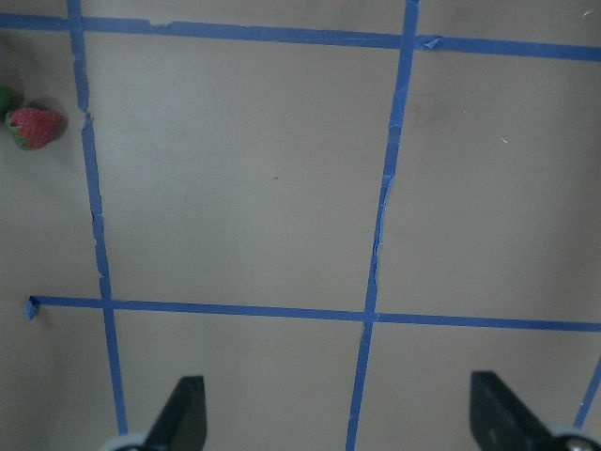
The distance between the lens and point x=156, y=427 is 11.3 centimetres.
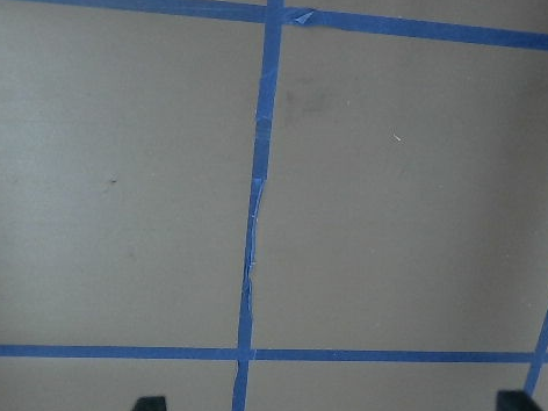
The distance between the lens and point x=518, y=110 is 35.3 centimetres.
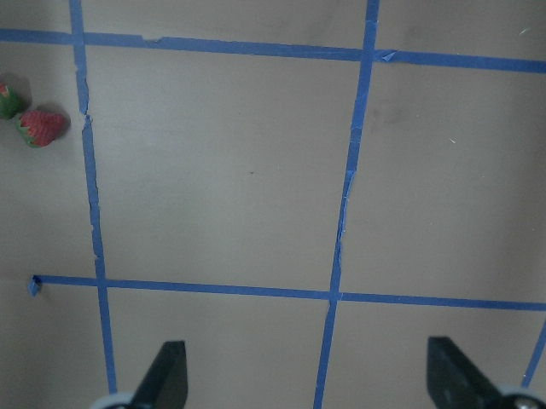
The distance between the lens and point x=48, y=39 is 33.3 centimetres.
